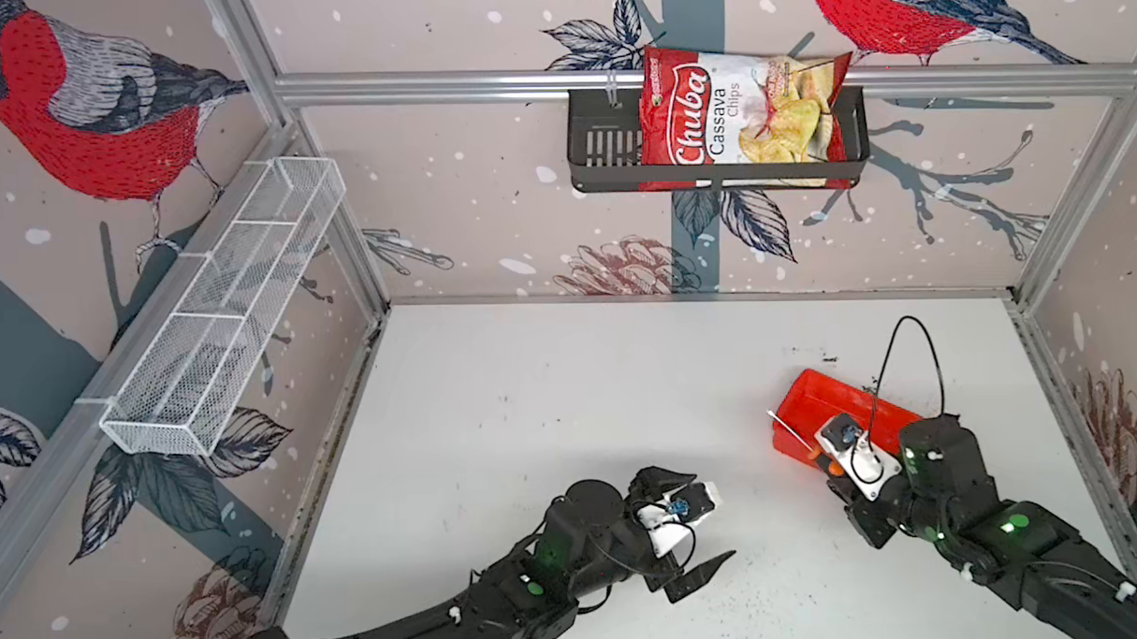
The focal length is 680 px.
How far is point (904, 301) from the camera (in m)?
1.250
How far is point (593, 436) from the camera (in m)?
1.064
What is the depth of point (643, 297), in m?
1.276
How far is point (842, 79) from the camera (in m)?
0.880
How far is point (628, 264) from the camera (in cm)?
123.1
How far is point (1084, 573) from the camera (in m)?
0.535
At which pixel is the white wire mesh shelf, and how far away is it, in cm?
(222, 302), 79.8 cm
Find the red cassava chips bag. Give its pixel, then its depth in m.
(696, 107), 0.892 m
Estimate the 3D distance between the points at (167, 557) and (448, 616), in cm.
44.2
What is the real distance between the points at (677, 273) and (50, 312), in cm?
85.8
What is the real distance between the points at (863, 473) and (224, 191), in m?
0.850
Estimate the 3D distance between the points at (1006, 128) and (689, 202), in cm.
49.5
